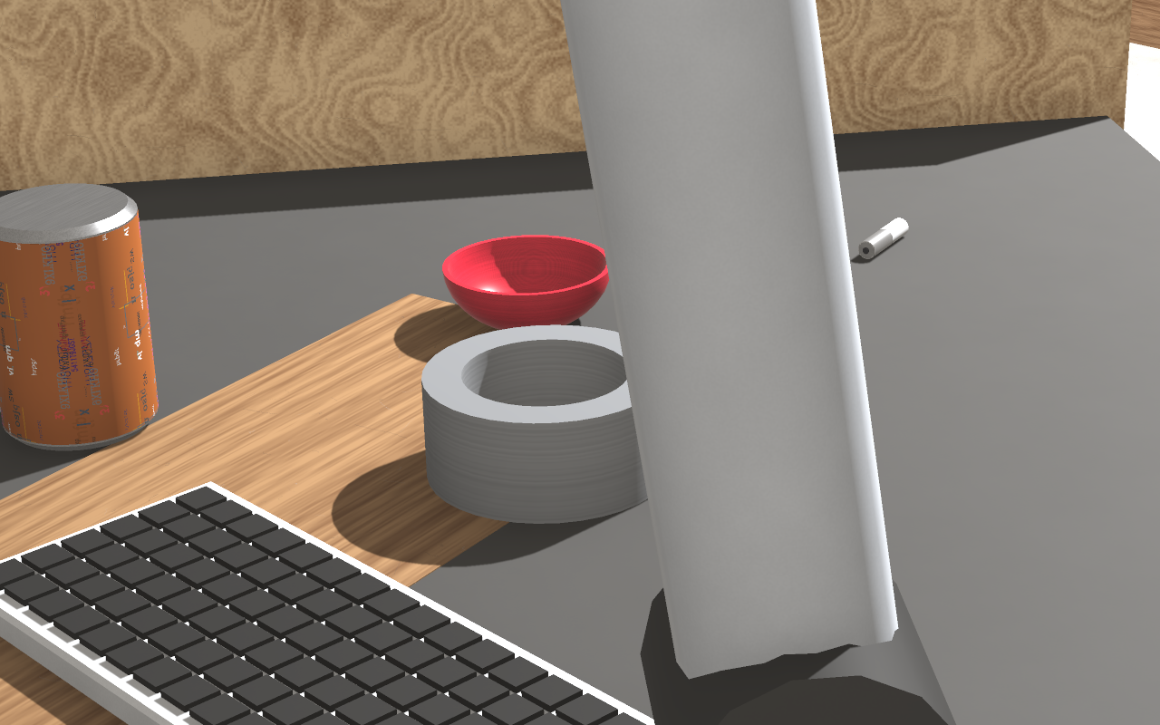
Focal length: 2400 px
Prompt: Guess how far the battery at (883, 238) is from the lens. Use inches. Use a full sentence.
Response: Seen from the camera, the battery at (883, 238) lies at a depth of 52.8 in.

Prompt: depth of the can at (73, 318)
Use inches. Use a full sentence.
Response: The photo places the can at (73, 318) at a depth of 43.3 in.

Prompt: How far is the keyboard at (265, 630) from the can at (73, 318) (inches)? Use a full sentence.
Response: Going straight from the keyboard at (265, 630) to the can at (73, 318) covers 9.1 in.

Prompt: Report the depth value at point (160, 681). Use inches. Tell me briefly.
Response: The photo places point (160, 681) at a depth of 35.4 in.

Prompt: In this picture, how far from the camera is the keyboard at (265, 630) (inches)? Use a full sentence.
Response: The z-distance from the camera to the keyboard at (265, 630) is 36.9 in.

